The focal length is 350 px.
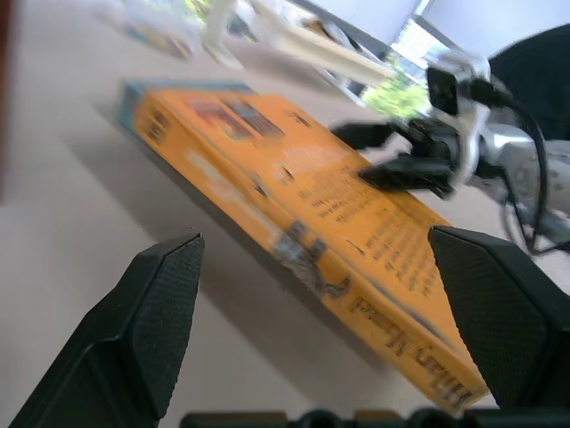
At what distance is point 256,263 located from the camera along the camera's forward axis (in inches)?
8.97

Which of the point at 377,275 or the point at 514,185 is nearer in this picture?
the point at 377,275

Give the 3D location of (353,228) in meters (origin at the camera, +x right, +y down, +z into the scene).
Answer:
(0.038, 0.008, 0.197)

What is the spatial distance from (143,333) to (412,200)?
0.250m

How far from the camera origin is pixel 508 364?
6.9 centimetres

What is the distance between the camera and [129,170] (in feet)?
0.758

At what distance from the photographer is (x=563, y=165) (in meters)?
0.299

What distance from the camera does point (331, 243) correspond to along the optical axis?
6.82 inches

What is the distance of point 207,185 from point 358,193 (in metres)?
0.104

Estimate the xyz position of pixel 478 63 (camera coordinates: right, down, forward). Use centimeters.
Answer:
(15.1, -11.6, 26.9)

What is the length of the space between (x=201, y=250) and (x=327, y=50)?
586mm

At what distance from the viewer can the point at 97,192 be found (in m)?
0.204

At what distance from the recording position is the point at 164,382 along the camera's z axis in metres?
0.074

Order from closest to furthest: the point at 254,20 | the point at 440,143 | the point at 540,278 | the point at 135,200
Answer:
the point at 540,278, the point at 135,200, the point at 440,143, the point at 254,20

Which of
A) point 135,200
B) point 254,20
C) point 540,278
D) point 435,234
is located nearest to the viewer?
point 540,278

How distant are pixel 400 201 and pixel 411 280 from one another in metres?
0.095

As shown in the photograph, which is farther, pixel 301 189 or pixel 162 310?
pixel 301 189

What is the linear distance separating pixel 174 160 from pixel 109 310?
150 mm

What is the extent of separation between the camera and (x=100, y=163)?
0.728 feet

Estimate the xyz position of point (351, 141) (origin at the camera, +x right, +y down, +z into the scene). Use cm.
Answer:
(6.1, -6.6, 32.0)

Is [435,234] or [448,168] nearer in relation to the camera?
[435,234]

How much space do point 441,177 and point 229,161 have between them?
0.181m

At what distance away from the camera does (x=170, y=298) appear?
3.12 inches
